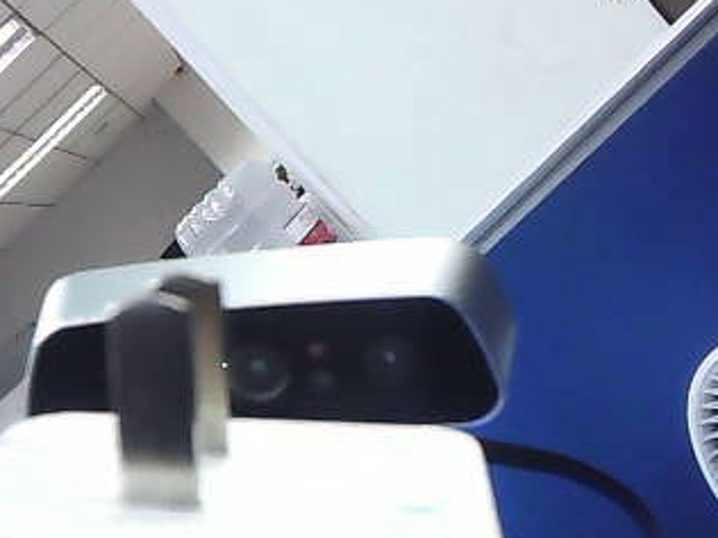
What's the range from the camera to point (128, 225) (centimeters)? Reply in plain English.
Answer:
The distance between the lens and point (128, 225) is 590.0 centimeters.
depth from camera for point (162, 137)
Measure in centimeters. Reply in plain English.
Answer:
From the lens, point (162, 137) is about 590.5 centimeters away.
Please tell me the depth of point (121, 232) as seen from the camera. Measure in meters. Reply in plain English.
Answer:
The distance from the camera to point (121, 232) is 5.896 meters.
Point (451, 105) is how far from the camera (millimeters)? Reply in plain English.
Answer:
The z-distance from the camera to point (451, 105) is 1694 millimeters.
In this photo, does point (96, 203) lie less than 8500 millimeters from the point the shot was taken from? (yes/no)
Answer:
yes
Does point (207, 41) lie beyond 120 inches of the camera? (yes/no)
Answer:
no
